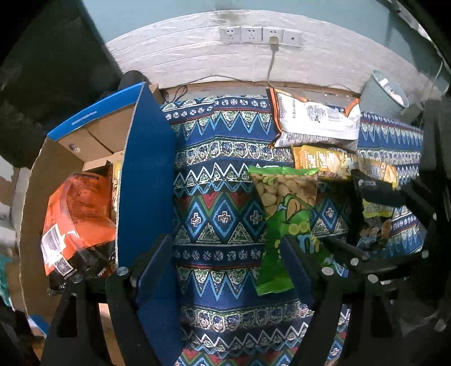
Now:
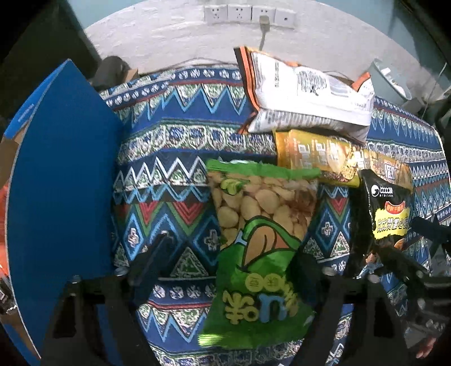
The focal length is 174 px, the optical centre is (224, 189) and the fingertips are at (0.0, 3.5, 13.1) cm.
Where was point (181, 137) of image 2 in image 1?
[230, 149]
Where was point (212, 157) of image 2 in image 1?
[252, 164]
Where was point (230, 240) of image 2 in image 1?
[272, 212]
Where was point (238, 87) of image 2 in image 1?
[265, 114]
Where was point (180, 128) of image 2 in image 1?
[229, 143]
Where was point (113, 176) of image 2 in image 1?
[173, 176]
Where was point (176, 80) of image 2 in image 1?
[219, 106]
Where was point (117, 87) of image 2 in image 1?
[165, 105]
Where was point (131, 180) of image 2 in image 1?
[192, 179]
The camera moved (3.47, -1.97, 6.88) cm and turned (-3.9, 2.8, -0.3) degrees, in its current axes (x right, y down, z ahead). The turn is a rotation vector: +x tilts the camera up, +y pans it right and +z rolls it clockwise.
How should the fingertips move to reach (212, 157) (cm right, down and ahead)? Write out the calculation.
Match in image 1: (252, 164)
Lens distortion: small
With the camera's turn undone = (252, 164) rotated by (3.9, -2.8, 0.3) degrees = (244, 152)
Disparity in x = 244 - 212 = 32 px
Pixels from centre = 244 - 224 = 20 px
Depth = (focal length × move right - pixels from centre × move ahead) / disparity = (174 × 3.47 - 20 × 6.88) / 32 = (603.78 - 137.6) / 32 = 466.18 / 32 = 14.6 cm
Right of the camera = (x - centre x) × depth / focal length = (212 - 224) × 14.6 / 174 = -1.0 cm
Down from the camera = (y - centre y) × depth / focal length = (157 - 189) × 14.6 / 174 = -2.7 cm
Offset = (right, down, depth) - fingertips = (-1.0, -2.7, 14.6) - (0.0, 3.5, 13.1) = (-1.0, -6.2, 1.5) cm
Between the fingers? no
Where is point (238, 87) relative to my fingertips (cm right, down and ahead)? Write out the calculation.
Match in image 1: (265, 114)
Lens distortion: too large to triangulate
Depth by eye ≈ 15.7 cm
Right of the camera ≈ 1.5 cm
Down from the camera ≈ -10.6 cm
Offset = (right, down, depth) - fingertips = (1.5, -10.6, 15.7) - (0.0, 3.5, 13.1) = (1.5, -14.1, 2.6) cm
Between the fingers? no
